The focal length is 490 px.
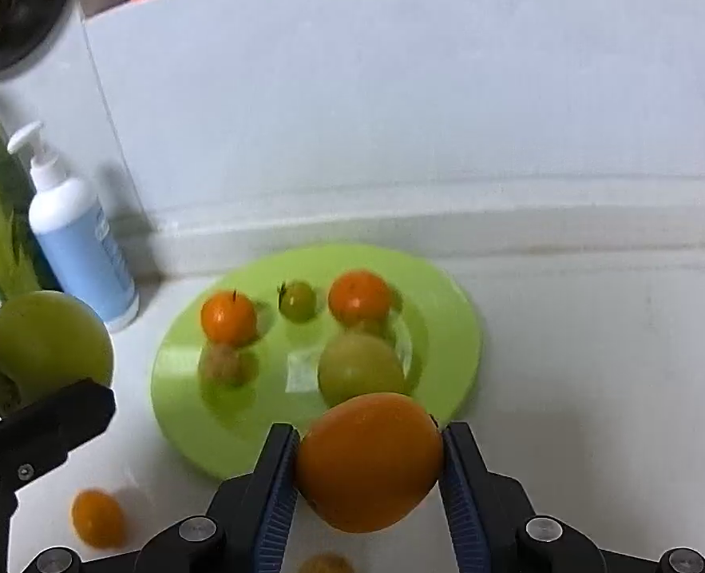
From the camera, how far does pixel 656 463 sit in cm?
22.8

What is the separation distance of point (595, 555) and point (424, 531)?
0.595 ft

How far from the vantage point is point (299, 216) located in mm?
410

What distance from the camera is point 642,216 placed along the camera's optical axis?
0.366 m

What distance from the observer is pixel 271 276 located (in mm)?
396

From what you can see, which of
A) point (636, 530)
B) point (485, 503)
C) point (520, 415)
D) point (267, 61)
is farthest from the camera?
point (267, 61)

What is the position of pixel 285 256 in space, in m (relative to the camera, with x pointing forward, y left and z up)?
(0.408, 0.056, 0.025)

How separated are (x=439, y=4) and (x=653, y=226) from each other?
257 mm

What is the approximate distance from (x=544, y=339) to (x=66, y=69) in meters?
0.435

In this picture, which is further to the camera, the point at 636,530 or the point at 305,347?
the point at 305,347

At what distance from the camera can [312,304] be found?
1.168 ft

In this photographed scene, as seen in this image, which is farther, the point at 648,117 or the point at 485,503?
the point at 648,117

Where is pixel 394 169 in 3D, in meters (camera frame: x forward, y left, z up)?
(0.384, -0.033, 0.093)

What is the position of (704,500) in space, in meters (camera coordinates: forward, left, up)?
(0.201, -0.193, -0.116)

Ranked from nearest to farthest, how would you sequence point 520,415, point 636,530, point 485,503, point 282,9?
point 485,503
point 636,530
point 520,415
point 282,9

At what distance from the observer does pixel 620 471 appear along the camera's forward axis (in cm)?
23.0

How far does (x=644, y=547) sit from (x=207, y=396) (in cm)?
27.6

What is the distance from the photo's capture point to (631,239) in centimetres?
38.0

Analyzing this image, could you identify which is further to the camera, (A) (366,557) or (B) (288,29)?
(B) (288,29)

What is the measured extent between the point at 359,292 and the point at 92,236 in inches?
8.39

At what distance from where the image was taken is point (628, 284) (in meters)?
0.351

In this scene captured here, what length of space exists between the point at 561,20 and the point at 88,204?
377 mm

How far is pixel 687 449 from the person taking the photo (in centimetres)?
22.9
